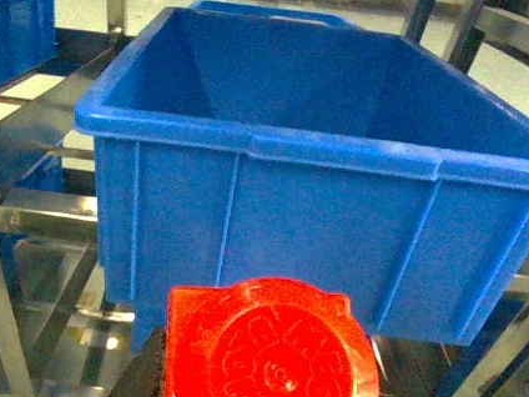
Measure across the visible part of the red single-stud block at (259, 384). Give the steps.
True size: about 3.0 cm
Opposite edges: (167, 380), (379, 390)
Size in the image = sqrt((379 - 167)^2 + (390 - 380)^2) = 212 px
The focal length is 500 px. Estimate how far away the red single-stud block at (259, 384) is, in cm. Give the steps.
Distance = focal length * true size / size in the image = 500 * 3.0 / 212 = 7.1 cm
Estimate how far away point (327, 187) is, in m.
0.335
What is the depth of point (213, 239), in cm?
36.8
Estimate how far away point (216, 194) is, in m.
0.346
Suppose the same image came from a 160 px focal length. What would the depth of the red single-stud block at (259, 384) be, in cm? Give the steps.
Distance = focal length * true size / size in the image = 160 * 3.0 / 212 = 2.3 cm
